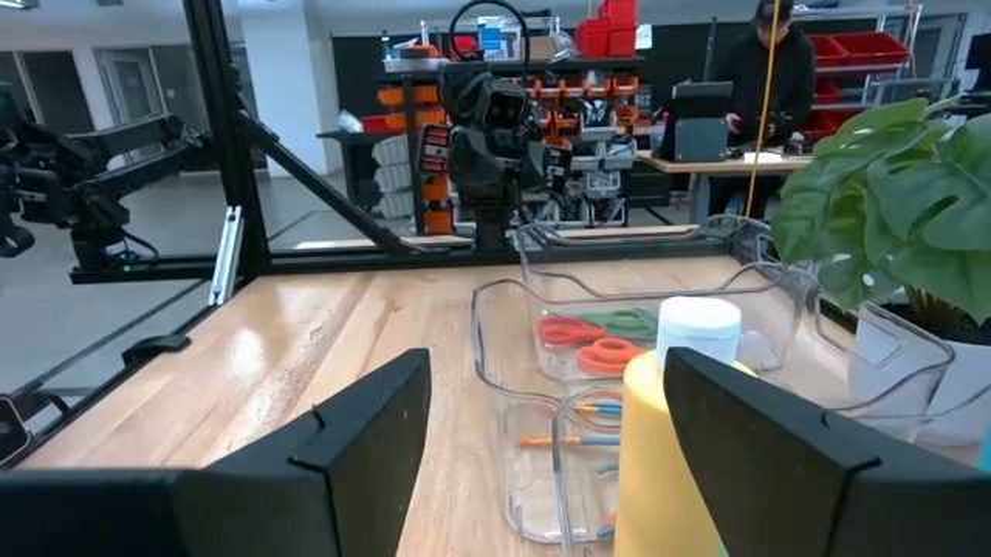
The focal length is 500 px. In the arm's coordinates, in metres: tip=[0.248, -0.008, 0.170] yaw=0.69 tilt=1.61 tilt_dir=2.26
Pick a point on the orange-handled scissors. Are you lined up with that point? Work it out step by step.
Orange-handled scissors: at (565, 331)
Going straight down, the gripper lands: below the picture
Gap right in the picture ≈ 0.053 m
Gap up in the picture ≈ 0.382 m
Picture right, in the arm's axes = (cos(yaw), sin(yaw)) = (cos(0.69), sin(0.69)) = (0.771, 0.637)
Picture up, in the arm's axes = (-sin(yaw), cos(yaw)) = (-0.637, 0.771)
Move = gap right × picture right + gap up × picture up = 0.053 × (0.771, 0.637) + 0.382 × (-0.637, 0.771) = (-0.202, 0.328) m
Target = tip + move = (0.248, -0.008) + (-0.202, 0.328) = (0.046, 0.320) m
Distance to move = √((-0.202)² + 0.328²) = 0.385 m
Lined up (within 0.02 m)? 0.385 ≥ 0.02, so no
